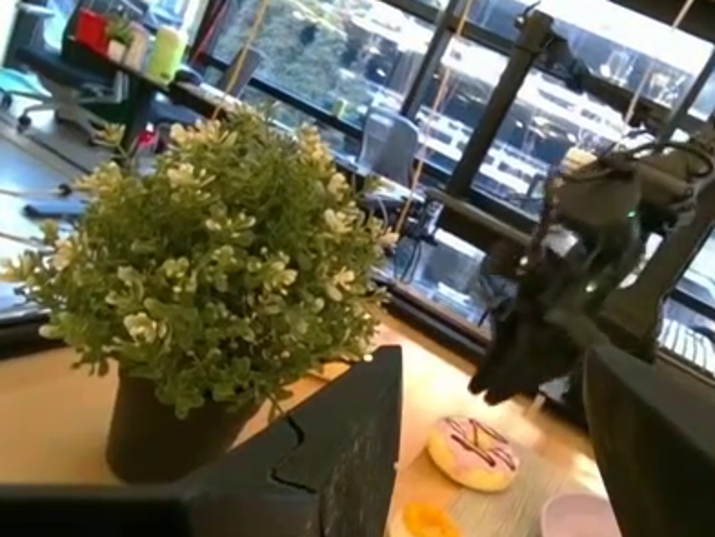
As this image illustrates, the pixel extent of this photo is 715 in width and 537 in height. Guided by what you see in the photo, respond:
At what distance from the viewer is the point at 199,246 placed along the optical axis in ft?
0.986

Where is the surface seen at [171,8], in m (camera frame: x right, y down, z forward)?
(-1.307, -1.858, 4.382)

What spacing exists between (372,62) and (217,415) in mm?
3755

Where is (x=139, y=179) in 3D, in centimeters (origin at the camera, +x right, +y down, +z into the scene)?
(-11.0, -4.6, 31.6)

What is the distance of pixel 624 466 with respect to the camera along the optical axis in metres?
0.078

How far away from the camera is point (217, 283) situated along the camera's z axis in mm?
286

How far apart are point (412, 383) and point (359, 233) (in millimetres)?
374

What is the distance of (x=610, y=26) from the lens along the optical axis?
10.188 ft

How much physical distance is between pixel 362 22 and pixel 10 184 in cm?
222.8

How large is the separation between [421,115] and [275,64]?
3.707ft

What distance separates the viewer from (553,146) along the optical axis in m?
3.200

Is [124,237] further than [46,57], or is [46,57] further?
[46,57]

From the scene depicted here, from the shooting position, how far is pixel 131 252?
0.306 meters

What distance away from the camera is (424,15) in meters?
3.664

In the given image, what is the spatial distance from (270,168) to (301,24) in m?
4.019

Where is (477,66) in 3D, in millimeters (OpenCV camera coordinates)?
(726, -1213, 3484)

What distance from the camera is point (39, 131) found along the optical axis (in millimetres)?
4224

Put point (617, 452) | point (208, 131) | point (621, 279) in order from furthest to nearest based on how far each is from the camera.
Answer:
point (621, 279), point (208, 131), point (617, 452)

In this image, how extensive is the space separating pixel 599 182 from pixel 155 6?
4.635 metres

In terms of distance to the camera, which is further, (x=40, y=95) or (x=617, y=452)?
(x=40, y=95)

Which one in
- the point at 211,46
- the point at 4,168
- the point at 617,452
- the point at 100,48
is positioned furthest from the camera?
the point at 211,46

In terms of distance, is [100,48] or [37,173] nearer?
[100,48]

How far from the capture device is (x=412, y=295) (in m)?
0.916
